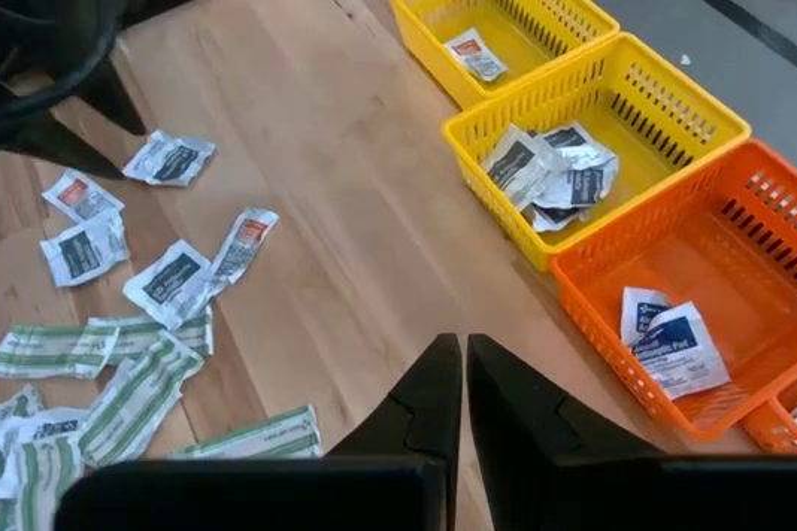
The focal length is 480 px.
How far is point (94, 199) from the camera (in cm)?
36.9
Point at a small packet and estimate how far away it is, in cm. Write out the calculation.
Position in the image: (82, 252)
Edge pixels: (50, 266), (124, 236)
Size in the image = √((124 − 50)² + (266 − 236)²) = 80 px
True size ≈ 5.6 cm
Depth = focal length × true size ÷ size in the image = 480 × 5.6 ÷ 80 = 33.6 cm
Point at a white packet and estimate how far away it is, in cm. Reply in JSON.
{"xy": [166, 164], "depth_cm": 37.9}
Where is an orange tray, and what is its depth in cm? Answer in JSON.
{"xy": [739, 240], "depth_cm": 31.1}
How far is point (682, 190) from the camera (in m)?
0.28
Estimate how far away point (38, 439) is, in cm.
28.5
